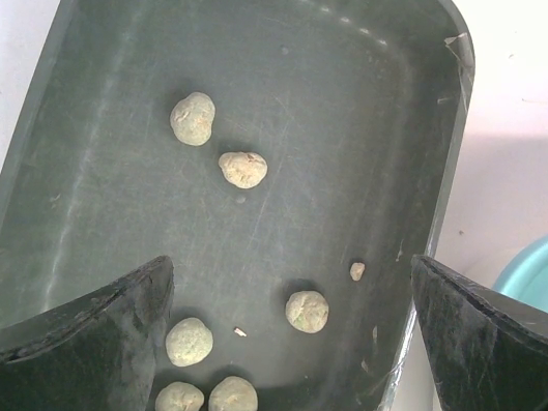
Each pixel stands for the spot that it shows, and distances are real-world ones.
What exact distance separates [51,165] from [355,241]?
0.217 meters

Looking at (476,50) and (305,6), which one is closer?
(305,6)

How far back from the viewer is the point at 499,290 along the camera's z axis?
9.29 inches

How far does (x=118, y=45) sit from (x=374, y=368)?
285 millimetres

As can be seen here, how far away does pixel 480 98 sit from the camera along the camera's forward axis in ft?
1.113

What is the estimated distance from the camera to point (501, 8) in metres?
0.345

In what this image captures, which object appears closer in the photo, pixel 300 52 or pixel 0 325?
pixel 0 325

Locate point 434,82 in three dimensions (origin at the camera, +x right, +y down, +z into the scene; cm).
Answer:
(12.2, -9.3, 30.0)

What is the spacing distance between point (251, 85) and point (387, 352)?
215mm

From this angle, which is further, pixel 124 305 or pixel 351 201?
pixel 351 201

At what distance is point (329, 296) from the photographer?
311mm

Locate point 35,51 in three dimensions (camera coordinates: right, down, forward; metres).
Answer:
(-0.163, -0.106, 0.286)

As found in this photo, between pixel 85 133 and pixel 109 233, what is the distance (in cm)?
7.0

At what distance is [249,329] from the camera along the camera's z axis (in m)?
0.300

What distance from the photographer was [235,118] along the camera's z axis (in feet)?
0.996

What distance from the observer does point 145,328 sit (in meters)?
0.123

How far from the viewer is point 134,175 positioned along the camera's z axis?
291 millimetres

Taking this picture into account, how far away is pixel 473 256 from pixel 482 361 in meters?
0.272

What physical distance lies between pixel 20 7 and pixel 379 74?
0.262 meters

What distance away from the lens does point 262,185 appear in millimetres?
306

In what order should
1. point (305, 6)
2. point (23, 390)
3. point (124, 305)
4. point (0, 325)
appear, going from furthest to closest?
point (305, 6)
point (0, 325)
point (124, 305)
point (23, 390)

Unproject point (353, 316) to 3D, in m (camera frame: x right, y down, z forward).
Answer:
(0.062, 0.087, 0.310)

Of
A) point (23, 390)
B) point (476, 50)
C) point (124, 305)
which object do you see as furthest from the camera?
point (476, 50)
